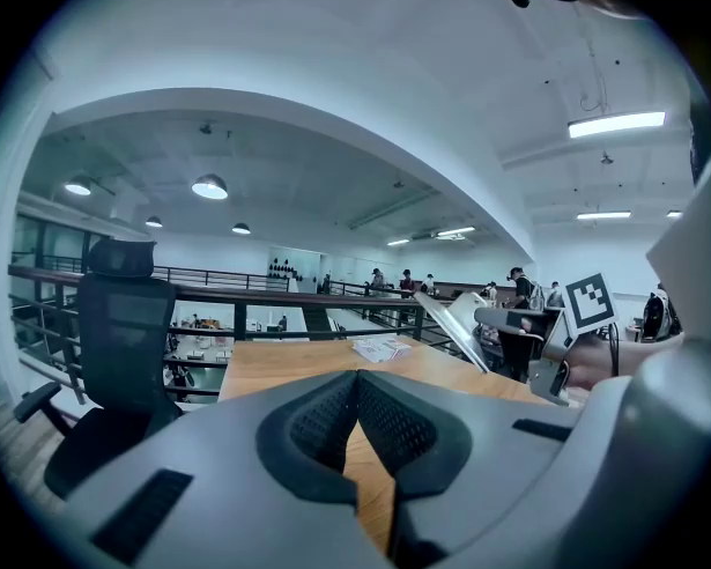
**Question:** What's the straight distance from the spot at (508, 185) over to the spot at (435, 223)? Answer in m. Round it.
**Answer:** The distance is about 3.43 meters.

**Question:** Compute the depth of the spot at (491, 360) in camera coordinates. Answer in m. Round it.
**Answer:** Its depth is about 1.36 meters.

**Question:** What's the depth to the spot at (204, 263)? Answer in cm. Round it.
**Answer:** It's 549 centimeters away.

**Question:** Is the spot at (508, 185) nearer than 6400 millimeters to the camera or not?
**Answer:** Yes.

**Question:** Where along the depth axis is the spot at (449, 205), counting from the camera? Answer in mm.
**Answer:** I'd say 4695 millimeters.

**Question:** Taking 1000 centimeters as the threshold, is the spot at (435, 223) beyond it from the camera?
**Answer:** No.

